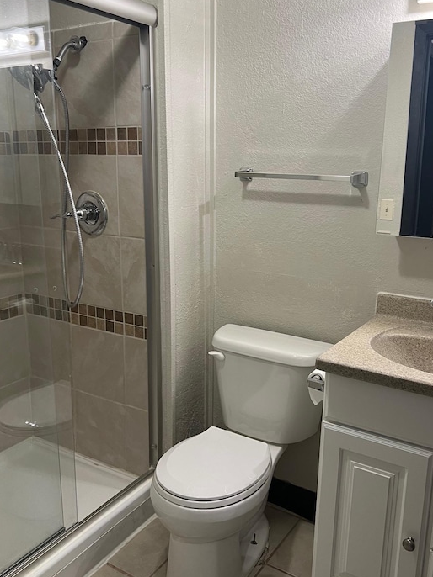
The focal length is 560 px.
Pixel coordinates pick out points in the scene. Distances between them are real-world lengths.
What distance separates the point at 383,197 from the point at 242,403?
876mm

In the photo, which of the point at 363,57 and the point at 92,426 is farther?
the point at 92,426

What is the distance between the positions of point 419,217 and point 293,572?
1281 mm

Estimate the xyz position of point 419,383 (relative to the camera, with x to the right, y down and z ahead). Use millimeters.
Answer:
(490, 231, 1350)

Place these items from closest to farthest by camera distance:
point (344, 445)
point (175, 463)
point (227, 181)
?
point (344, 445), point (175, 463), point (227, 181)

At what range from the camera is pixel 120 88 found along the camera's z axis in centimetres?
206

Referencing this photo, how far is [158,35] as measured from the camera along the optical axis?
6.29 feet

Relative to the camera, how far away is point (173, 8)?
1921mm

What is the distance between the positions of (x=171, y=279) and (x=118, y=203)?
365mm

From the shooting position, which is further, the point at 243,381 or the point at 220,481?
the point at 243,381

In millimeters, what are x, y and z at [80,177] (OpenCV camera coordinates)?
(-540, -440, 2231)

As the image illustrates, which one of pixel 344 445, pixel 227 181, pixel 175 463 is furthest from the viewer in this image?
pixel 227 181

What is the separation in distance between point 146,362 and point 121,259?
0.42 meters

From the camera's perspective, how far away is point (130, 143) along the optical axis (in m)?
2.07

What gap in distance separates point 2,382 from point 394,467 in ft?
4.22

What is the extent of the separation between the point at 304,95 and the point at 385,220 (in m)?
0.52

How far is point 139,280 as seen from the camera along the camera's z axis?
216 cm

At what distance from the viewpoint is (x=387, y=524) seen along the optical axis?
150cm

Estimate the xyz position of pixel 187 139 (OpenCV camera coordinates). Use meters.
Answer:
(-0.11, -0.56, 2.08)

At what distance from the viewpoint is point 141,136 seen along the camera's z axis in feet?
6.67

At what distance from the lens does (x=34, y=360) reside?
189cm

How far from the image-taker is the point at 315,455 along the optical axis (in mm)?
2169

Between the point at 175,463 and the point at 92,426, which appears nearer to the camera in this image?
the point at 175,463
